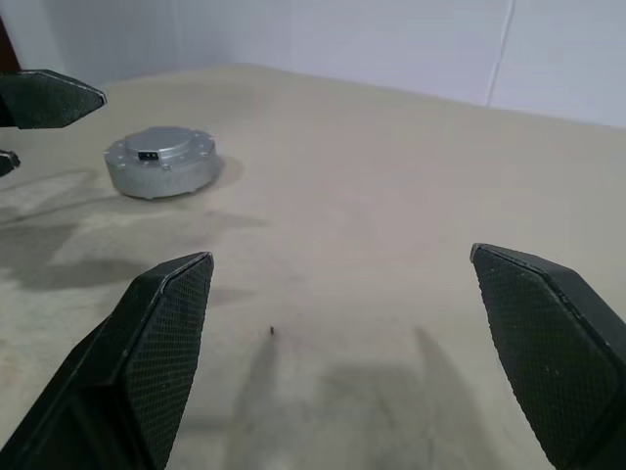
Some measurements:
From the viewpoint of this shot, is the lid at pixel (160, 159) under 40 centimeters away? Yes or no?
yes
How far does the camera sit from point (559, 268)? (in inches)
roughly 3.0 inches
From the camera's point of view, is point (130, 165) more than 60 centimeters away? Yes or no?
no
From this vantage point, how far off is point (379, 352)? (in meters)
roughly 0.194 meters
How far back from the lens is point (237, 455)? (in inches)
roughly 5.9 inches
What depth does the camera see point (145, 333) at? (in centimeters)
roughly 6.5 centimeters
